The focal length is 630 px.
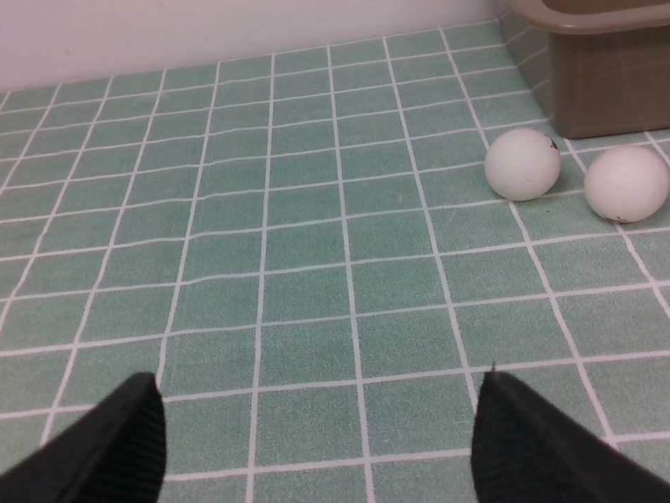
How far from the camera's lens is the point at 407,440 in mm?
266

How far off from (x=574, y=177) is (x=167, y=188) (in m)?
0.258

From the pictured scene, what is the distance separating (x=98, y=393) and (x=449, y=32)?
0.414 meters

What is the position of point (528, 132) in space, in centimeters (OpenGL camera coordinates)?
(10.7, 6.6, -35.7)

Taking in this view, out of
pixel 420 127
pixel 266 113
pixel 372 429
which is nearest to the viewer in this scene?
pixel 372 429

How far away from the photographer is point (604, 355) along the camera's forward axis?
0.946 feet

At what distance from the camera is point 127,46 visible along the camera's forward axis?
1.810 feet

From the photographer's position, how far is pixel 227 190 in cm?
41.2

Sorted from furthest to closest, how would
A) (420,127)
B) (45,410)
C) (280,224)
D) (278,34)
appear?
1. (278,34)
2. (420,127)
3. (280,224)
4. (45,410)

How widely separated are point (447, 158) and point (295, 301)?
0.497 ft

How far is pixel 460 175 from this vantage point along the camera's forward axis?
39.7 cm

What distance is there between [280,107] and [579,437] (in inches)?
16.68

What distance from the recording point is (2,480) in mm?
75

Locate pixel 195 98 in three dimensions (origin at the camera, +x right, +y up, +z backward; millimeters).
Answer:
(-113, 124, -511)

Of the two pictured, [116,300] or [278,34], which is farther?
[278,34]

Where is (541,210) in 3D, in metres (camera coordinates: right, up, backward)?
(0.117, 0.023, -0.365)

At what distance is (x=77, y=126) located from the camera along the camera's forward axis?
1.630 ft

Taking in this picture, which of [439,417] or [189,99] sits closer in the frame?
[439,417]

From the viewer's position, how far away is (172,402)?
29.1 cm

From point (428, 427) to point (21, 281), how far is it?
25.0 cm

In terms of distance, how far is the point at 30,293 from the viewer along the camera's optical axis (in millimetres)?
357

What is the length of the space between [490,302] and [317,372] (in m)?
0.094

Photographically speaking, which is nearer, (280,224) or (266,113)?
(280,224)
